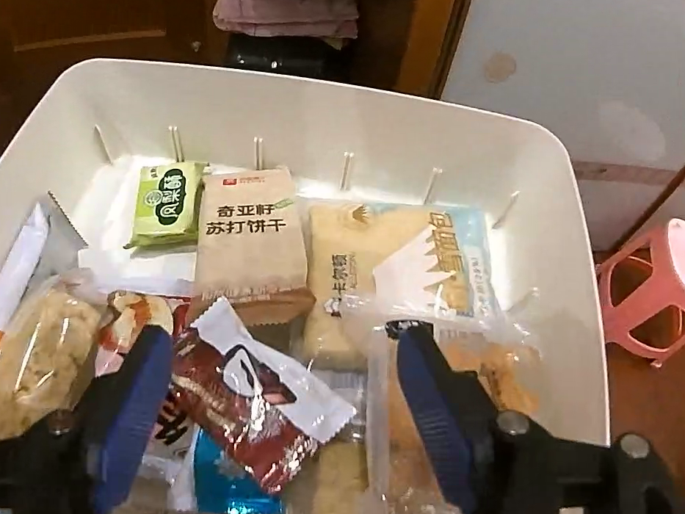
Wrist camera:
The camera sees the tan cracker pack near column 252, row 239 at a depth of 24.6 cm.
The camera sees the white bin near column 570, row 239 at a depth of 20.0 cm.
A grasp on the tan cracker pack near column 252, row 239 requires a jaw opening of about 5.8 cm.
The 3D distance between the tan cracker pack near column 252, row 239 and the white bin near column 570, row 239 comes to 17.3 cm.
